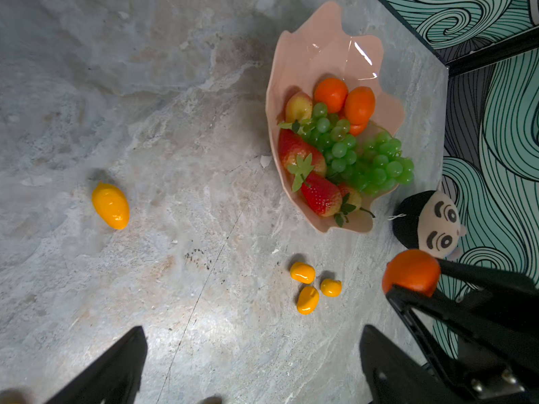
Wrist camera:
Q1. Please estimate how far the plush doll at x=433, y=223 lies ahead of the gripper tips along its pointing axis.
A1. About 10.9 in.

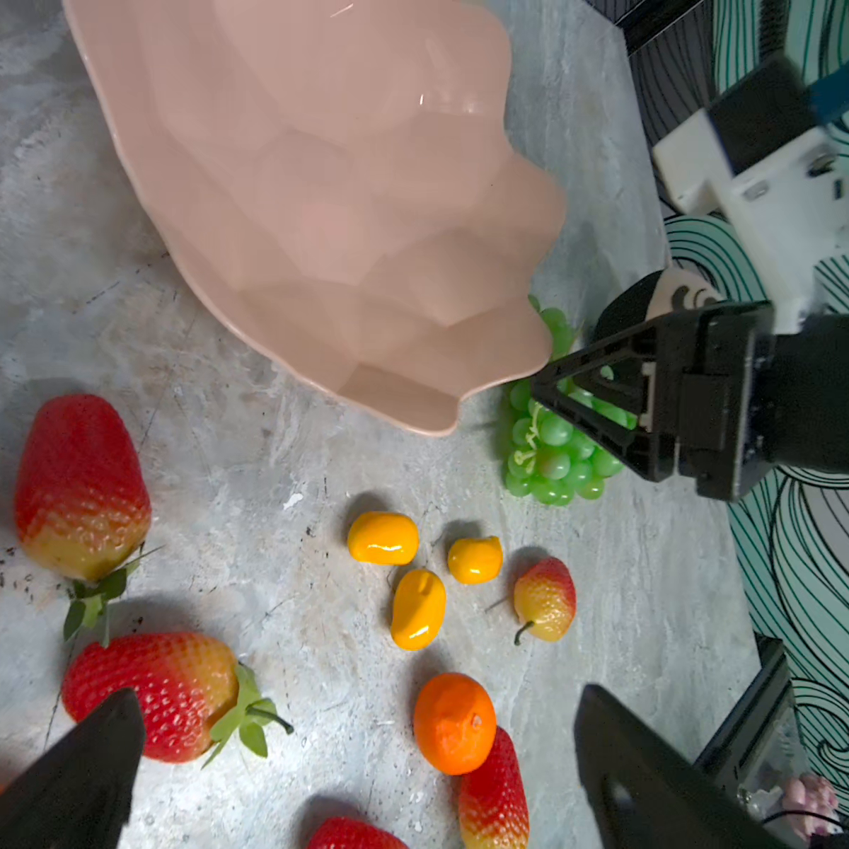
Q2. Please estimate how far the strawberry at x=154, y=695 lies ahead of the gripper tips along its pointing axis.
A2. About 1.7 in.

